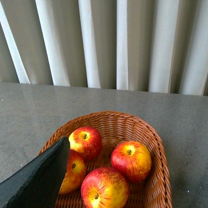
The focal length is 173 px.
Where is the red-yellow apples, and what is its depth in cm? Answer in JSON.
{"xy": [131, 160], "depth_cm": 29.0}
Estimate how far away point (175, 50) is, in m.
0.594
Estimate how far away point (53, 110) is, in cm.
57.2
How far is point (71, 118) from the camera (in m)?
0.530
